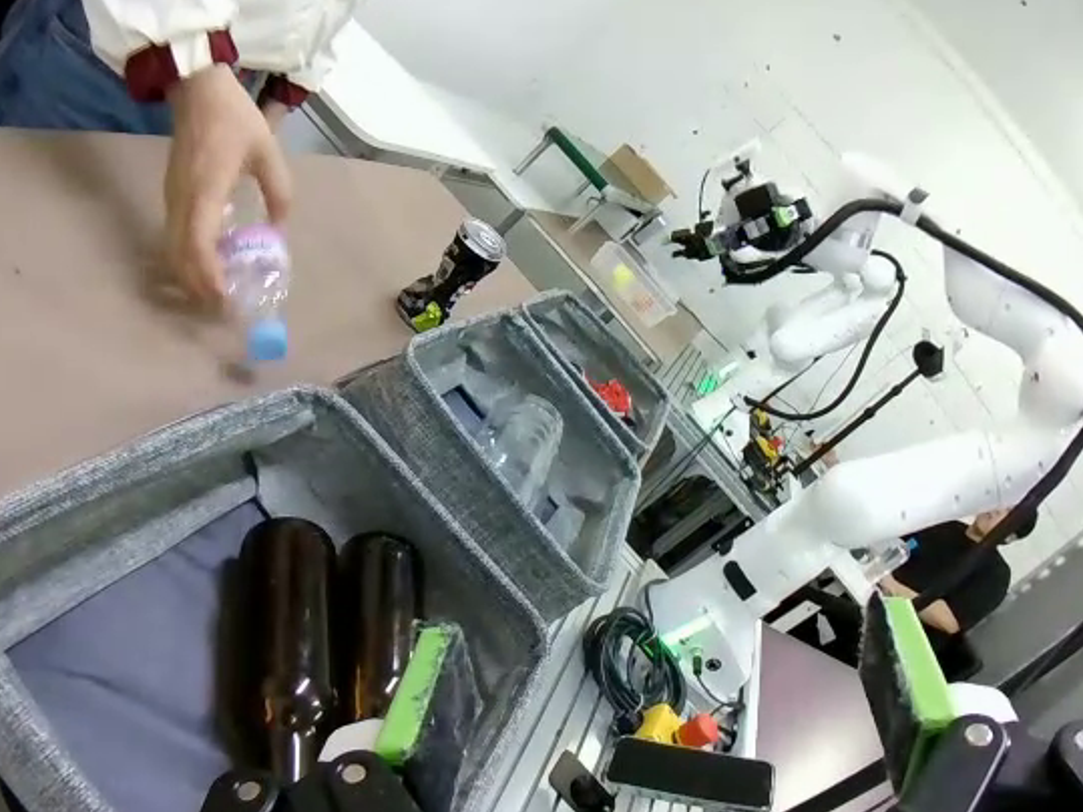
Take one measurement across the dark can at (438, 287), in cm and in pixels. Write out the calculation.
Real size ≈ 13.5 cm
Edges: (407, 321), (494, 229)
Apparent size = √((494 − 407)² + (321 − 229)²) = 127 px
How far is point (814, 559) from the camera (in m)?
0.903
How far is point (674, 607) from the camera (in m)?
0.986
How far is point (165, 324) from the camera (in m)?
0.472
